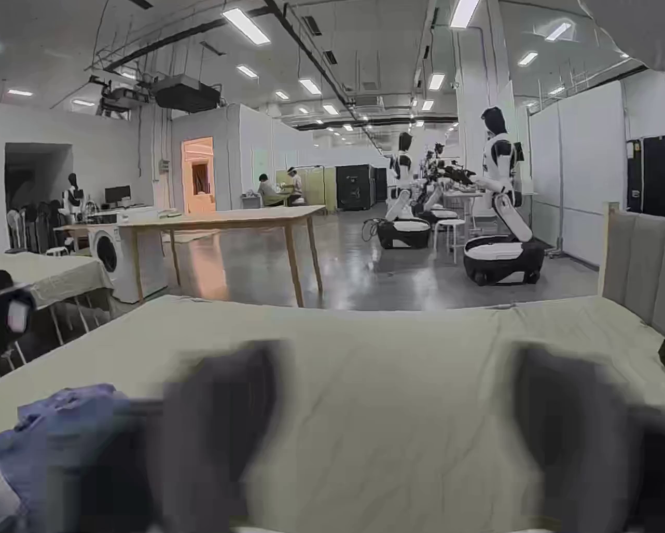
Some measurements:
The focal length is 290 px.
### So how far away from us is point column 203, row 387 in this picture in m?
0.7

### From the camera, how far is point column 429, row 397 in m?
0.6

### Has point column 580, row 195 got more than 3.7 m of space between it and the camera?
nope

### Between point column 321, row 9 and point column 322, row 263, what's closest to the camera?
point column 322, row 263

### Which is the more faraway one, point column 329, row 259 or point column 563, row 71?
point column 563, row 71

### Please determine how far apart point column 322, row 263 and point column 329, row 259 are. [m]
0.2

